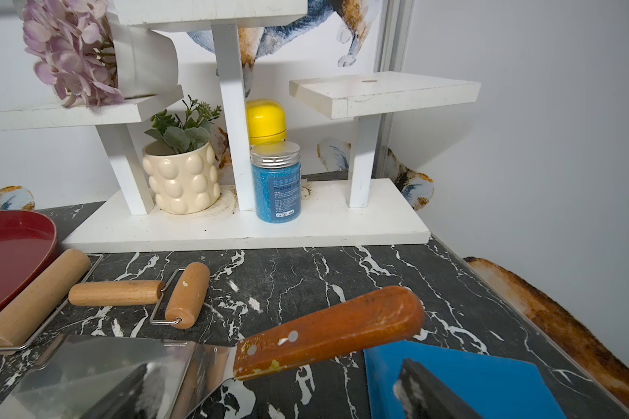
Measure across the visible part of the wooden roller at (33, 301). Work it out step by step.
Physical span ≈ 3.3 cm
Edges: (23, 290), (47, 315)
Span in pixels = √((47 - 23)² + (315 - 290)²) = 35 px
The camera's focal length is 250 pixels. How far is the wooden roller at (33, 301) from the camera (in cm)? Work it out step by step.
Distance = focal length × physical span / span in pixels = 250 × 3.3 / 35 = 23.6 cm
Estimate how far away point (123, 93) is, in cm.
25.5
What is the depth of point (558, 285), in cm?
25.1
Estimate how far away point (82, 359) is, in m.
0.223
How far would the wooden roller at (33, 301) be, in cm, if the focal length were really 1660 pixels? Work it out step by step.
Distance = focal length × physical span / span in pixels = 1660 × 3.3 / 35 = 156.5 cm
